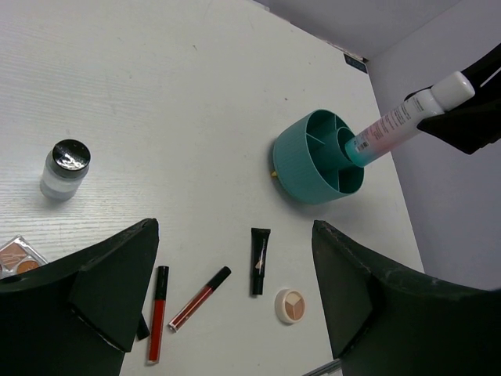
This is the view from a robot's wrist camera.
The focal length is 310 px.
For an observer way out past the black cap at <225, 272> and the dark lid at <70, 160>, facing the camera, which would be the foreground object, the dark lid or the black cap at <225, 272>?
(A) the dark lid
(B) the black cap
B
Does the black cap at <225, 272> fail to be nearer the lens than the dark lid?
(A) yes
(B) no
A
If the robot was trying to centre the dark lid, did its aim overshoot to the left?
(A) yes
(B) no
B
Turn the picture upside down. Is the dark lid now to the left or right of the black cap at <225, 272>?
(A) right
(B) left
A
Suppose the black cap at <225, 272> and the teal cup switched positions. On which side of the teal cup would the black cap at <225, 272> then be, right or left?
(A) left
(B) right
B
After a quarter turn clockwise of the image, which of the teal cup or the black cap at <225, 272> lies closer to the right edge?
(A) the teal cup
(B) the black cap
A
